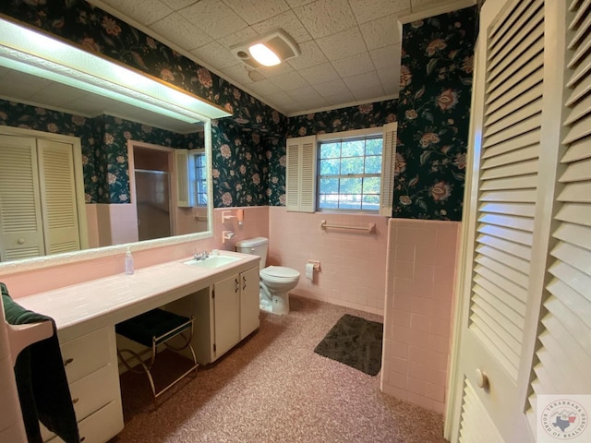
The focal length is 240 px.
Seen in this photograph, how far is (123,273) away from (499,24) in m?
2.39

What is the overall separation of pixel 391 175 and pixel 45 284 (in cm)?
281

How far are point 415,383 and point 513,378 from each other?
109cm

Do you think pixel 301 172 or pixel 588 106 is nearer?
pixel 588 106

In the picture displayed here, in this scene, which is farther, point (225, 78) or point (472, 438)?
point (225, 78)

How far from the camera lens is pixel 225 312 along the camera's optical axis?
6.30 feet

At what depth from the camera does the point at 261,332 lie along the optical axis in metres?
2.34

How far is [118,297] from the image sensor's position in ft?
4.37

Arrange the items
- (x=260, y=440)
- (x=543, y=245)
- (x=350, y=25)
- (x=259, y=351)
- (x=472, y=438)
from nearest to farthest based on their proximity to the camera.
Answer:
(x=543, y=245), (x=472, y=438), (x=260, y=440), (x=350, y=25), (x=259, y=351)

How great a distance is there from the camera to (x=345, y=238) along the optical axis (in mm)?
2846

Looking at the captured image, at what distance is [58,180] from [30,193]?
0.49 feet

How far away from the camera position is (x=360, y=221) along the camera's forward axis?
108 inches

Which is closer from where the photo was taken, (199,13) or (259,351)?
(199,13)

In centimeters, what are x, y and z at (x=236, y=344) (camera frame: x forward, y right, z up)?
(213, -53, -111)

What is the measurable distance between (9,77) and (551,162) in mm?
2343

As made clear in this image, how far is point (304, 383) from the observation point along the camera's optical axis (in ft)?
5.59

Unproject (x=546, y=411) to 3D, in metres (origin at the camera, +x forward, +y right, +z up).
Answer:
(0.53, 0.56, -0.42)

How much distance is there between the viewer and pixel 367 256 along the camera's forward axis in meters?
2.73

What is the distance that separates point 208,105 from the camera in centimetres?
206

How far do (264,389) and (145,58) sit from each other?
2.41m

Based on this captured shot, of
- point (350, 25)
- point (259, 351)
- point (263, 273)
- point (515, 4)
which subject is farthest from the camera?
point (263, 273)

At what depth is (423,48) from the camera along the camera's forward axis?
141 centimetres

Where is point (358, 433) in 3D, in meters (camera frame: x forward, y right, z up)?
(1.35, 0.36, -1.22)
